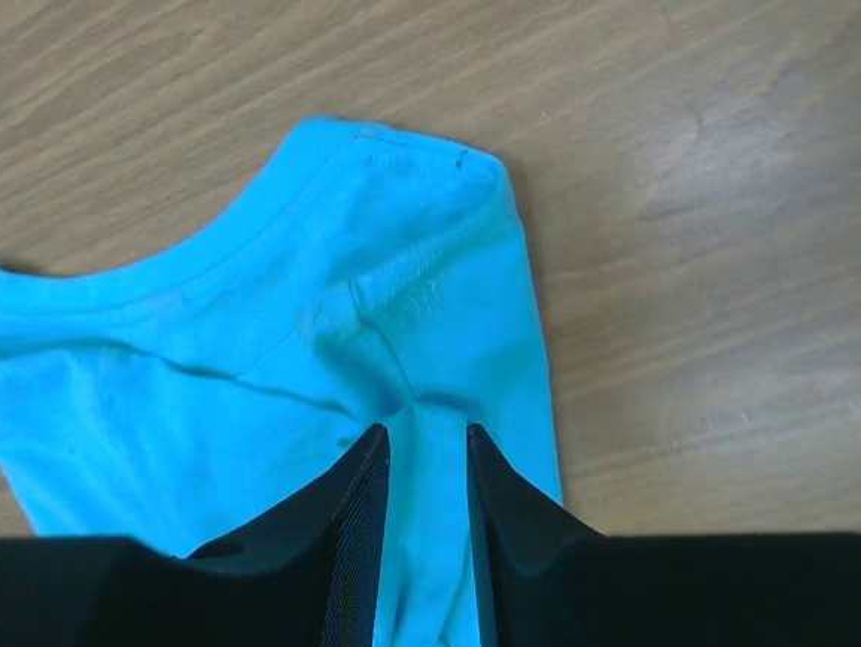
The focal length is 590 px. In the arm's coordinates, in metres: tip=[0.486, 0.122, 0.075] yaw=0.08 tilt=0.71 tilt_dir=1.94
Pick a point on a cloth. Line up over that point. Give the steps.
Cloth: pixel (157, 398)
Going straight down, the gripper lands at: (463, 393)
Error right in the image ≈ -0.121 m
Error up in the image ≈ -0.008 m
Image right, in the arm's axes = (cos(yaw), sin(yaw)) = (cos(0.08), sin(0.08)) = (0.997, 0.080)
Image up, in the arm's axes = (-sin(yaw), cos(yaw)) = (-0.080, 0.997)
Move = error right × image right + error up × image up = -0.121 × (0.997, 0.080) + (-0.008) × (-0.080, 0.997) = (-0.120, -0.018) m
New position = tip + move = (0.486, 0.122) + (-0.120, -0.018) = (0.366, 0.104) m
Distance to move = √((-0.120)² + (-0.018)²) = 0.121 m
Lined up before moving (within 0.02 m)? 0.121 ≥ 0.02, so no
